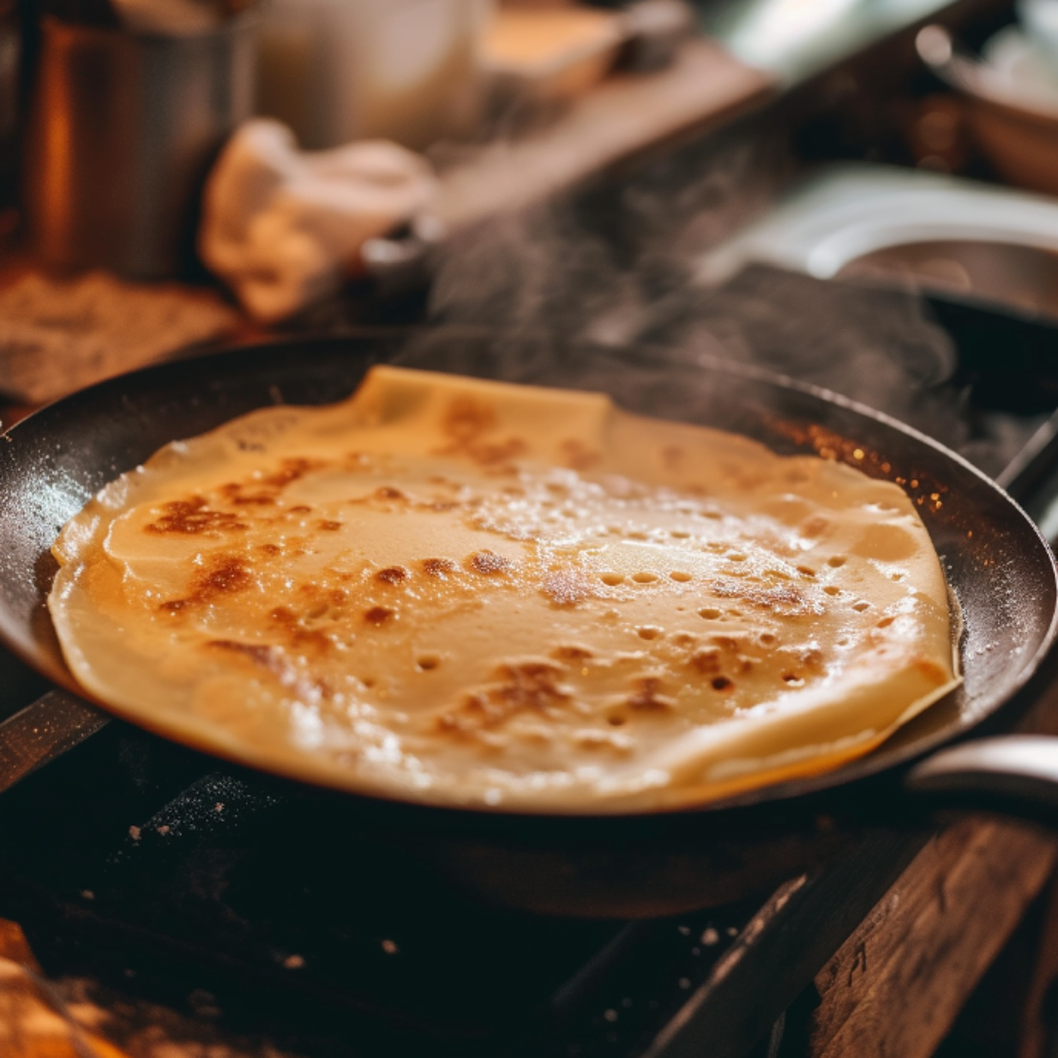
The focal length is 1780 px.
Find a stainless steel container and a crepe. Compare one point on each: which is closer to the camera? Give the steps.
Stainless steel container: at (128, 142), depth ≈ 71.8 cm
Crepe: at (503, 602), depth ≈ 52.8 cm
Comparison: 52.8 < 71.8
Closer to the camera: crepe
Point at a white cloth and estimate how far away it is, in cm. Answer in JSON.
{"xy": [300, 214], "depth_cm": 72.4}
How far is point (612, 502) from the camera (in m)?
0.595
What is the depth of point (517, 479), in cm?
60.2
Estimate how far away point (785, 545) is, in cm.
57.7
